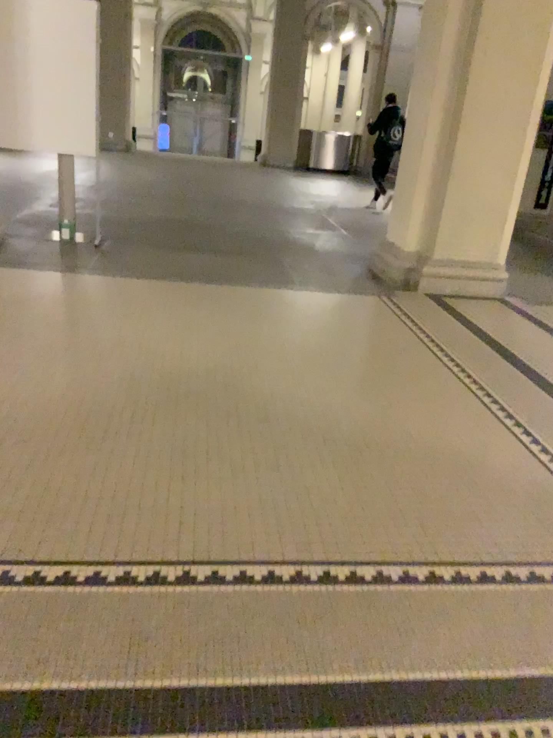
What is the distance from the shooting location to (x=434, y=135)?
16.0ft

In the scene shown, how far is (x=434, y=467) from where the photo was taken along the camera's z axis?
7.95 ft

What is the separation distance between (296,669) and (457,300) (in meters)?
3.97

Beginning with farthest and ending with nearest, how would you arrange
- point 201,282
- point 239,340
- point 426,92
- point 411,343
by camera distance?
point 426,92 → point 201,282 → point 411,343 → point 239,340

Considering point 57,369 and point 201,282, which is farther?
point 201,282

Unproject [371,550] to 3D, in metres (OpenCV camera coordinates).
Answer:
(0.30, 0.58, 1.90)

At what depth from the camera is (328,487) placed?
2211mm

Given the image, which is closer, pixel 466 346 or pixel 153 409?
pixel 153 409

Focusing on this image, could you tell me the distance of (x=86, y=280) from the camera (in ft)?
14.2

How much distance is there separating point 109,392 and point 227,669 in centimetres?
155

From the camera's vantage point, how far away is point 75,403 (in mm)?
2602

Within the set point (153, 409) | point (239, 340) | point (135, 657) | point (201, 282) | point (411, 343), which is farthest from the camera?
point (201, 282)

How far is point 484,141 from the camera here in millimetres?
4770

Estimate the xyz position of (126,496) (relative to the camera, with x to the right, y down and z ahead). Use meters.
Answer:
(-0.49, 0.44, 2.04)

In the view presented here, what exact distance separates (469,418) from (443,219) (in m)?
2.55

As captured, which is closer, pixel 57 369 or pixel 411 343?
pixel 57 369

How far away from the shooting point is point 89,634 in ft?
4.92

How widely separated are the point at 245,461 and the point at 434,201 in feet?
11.3

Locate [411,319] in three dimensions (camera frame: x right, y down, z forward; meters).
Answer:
(0.95, -0.29, 4.32)

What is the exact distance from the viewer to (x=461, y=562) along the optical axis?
1.89 metres

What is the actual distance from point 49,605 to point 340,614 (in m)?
0.75

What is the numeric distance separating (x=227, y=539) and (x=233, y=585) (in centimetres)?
20

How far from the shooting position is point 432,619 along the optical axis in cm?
165
